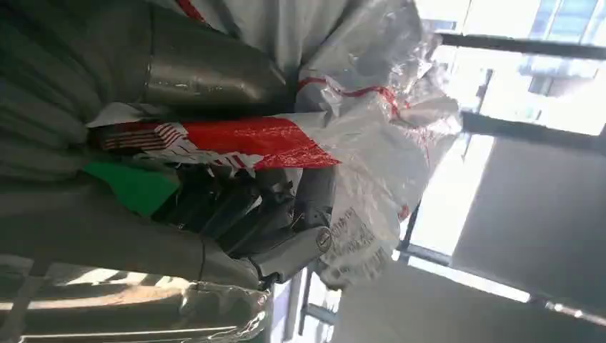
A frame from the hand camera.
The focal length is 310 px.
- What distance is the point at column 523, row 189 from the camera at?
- About 1.82 metres.
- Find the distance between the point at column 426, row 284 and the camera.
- About 2.15 metres.
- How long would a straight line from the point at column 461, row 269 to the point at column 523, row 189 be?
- About 0.65 metres.
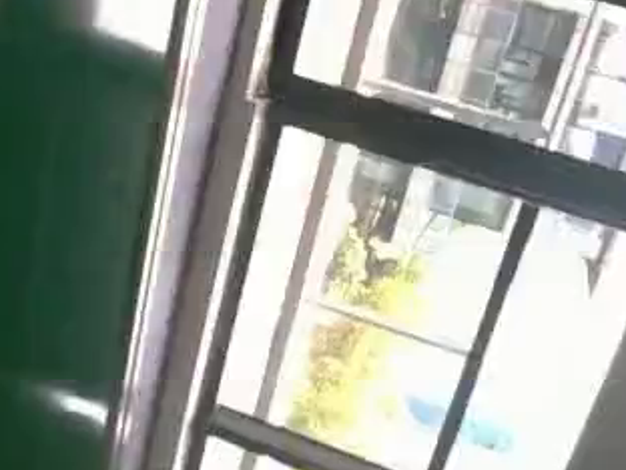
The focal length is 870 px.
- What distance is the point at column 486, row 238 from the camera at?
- About 2.33 metres.
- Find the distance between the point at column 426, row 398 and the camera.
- About 2.47 metres.
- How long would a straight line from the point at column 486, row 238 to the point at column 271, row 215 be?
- About 0.60 metres.
